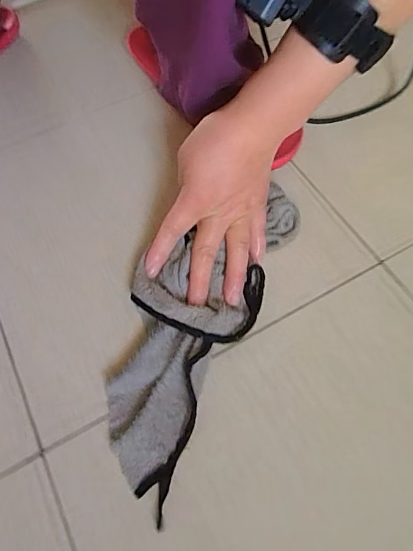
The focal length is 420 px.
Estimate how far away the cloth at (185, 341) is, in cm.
32.6
